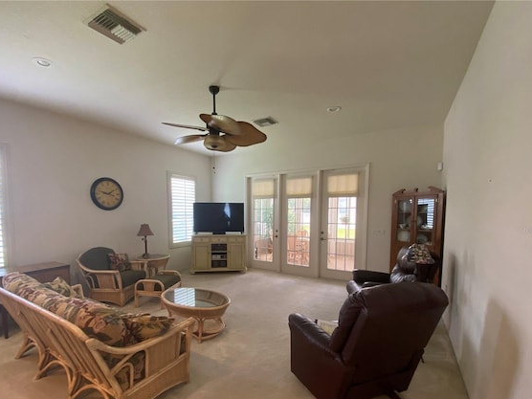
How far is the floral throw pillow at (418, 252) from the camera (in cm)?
278.7
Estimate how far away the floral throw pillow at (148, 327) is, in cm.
185.7
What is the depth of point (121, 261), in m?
4.273
